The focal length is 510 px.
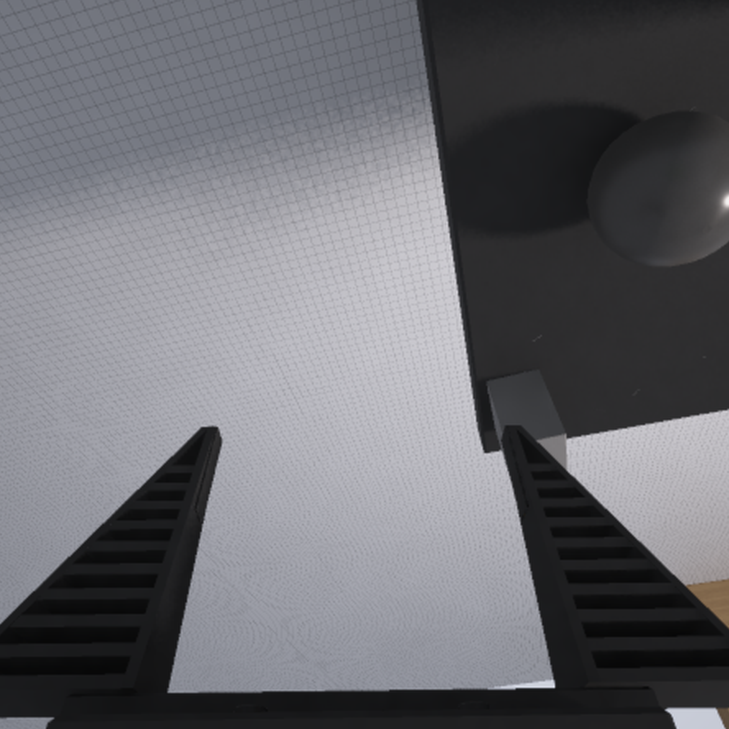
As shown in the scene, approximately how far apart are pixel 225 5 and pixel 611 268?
923mm

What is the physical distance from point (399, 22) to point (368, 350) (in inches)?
32.28

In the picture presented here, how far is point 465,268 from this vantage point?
0.956 feet

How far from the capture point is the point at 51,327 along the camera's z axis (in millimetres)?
1382

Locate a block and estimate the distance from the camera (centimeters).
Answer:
(529,411), 33.0 centimeters

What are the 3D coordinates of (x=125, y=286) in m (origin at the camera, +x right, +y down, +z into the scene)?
(-0.604, -0.199, 1.301)

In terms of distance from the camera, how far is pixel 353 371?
1.55 metres

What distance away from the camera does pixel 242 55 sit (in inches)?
37.42

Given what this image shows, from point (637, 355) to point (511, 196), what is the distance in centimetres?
16.1

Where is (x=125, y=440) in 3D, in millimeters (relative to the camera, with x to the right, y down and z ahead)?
(-795, 252, 1728)

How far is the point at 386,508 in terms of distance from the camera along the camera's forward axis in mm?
2106

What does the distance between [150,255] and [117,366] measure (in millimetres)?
418

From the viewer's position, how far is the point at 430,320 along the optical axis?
1.43 metres

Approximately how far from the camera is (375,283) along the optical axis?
132.7 centimetres

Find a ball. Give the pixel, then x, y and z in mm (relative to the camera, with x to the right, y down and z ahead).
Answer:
(673, 189), at (122, -69, 199)

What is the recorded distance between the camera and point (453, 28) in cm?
20.8
